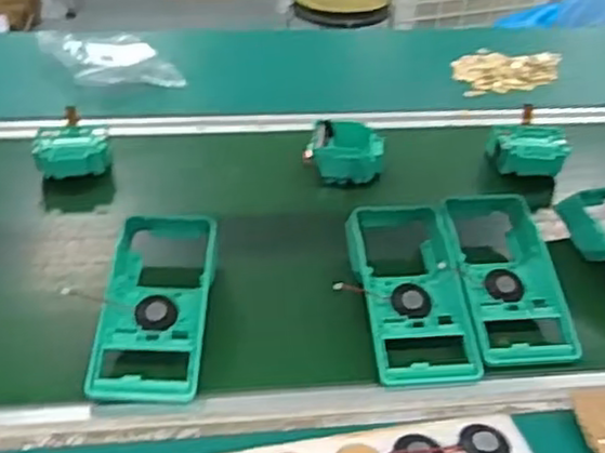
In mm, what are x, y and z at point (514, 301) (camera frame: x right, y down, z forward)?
(183, 64, 640)

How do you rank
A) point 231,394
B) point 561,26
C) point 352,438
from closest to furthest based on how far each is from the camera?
point 352,438 → point 231,394 → point 561,26

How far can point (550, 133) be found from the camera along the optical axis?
0.84 meters

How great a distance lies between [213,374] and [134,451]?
8.9 cm

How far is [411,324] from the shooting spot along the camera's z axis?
24.05 inches

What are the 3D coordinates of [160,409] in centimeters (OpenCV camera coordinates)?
(-10.4, 13.4, 54.4)

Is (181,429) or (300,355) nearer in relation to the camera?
(181,429)

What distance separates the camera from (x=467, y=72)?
108.9 centimetres

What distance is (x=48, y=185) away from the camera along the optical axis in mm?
780

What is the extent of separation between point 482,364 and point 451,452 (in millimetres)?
100

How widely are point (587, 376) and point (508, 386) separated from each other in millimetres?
64

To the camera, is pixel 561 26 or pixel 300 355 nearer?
pixel 300 355

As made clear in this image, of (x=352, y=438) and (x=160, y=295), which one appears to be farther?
(x=160, y=295)

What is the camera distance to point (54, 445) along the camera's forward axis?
0.52m

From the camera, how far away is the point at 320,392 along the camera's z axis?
0.57 meters

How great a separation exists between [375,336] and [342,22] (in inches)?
72.24

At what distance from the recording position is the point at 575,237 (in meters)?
0.71

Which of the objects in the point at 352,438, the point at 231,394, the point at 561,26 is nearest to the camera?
the point at 352,438

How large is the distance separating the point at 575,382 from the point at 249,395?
0.25 m

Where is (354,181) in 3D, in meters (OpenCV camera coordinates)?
(0.057, -0.050, 0.806)

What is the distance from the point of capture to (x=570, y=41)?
1.63m

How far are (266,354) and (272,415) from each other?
6.4cm

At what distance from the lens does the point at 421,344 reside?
0.61 metres
